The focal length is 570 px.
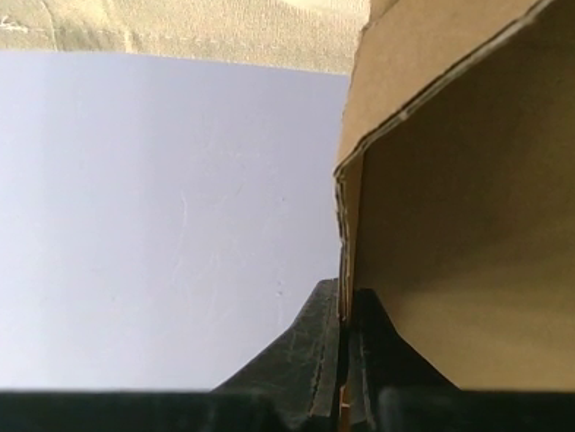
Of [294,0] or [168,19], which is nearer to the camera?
[294,0]

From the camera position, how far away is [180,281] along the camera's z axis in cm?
79.0

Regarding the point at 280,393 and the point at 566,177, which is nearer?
the point at 280,393

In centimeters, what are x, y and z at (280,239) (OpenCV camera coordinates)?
(-0.9, 3.2, 79.8)

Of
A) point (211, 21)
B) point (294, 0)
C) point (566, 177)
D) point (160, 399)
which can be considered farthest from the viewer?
point (211, 21)

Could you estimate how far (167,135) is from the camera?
82.7 centimetres

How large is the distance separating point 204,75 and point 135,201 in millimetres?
204

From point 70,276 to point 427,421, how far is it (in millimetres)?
818

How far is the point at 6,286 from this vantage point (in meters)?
0.793

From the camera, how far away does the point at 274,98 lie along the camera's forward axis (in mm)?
835

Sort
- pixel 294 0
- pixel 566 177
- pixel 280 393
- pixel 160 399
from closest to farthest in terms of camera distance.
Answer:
pixel 160 399, pixel 280 393, pixel 566 177, pixel 294 0

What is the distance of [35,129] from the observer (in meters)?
0.833

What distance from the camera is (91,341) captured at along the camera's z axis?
0.777 m

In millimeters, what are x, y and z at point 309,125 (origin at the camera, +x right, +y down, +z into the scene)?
(33, -130, 827)

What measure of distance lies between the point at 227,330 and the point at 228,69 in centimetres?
36.9

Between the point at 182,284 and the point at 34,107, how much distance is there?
0.323m

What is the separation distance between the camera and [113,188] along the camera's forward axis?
0.815m

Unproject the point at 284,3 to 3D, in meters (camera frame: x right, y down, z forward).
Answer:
(-0.001, -0.081, 0.221)

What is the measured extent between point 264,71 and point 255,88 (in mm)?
30

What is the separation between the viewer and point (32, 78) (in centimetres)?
84.6

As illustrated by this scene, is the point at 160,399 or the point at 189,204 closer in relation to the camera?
the point at 160,399

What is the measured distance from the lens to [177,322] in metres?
0.780

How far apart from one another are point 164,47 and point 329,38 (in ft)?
0.227
